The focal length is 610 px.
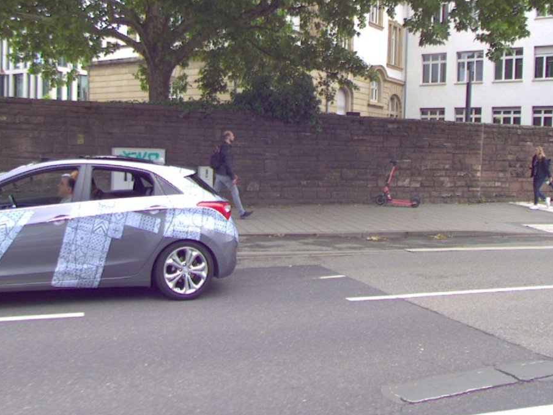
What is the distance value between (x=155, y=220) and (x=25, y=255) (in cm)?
130

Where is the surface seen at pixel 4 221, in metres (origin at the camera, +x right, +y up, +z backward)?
(-2.60, -0.13, -5.66)

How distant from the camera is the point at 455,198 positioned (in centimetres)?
1782

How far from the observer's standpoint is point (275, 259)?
8.87 m

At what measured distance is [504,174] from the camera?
61.1 feet

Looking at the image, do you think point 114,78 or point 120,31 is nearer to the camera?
point 120,31

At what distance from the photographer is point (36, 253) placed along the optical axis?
578 cm

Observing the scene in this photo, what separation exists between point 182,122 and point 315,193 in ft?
13.0

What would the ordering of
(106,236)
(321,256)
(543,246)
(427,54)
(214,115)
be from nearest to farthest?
1. (106,236)
2. (321,256)
3. (543,246)
4. (214,115)
5. (427,54)

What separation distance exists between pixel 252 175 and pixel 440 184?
581 cm

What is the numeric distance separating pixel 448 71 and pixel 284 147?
2773cm

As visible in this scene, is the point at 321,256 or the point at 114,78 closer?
the point at 321,256

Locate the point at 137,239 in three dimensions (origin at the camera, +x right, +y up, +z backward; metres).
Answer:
(-1.42, -0.31, -6.16)

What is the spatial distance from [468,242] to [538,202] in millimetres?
7185

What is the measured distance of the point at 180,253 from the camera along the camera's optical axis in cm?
631

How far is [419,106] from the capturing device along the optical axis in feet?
135

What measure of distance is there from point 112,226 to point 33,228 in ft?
2.50

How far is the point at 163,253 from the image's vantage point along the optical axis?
20.4 ft

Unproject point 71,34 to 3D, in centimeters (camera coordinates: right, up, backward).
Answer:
(-647, 523, -1844)

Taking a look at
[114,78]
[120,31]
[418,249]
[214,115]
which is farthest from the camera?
[114,78]

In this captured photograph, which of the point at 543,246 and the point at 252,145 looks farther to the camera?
the point at 252,145

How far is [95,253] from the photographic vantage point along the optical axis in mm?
5980

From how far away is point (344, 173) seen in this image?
1613 centimetres
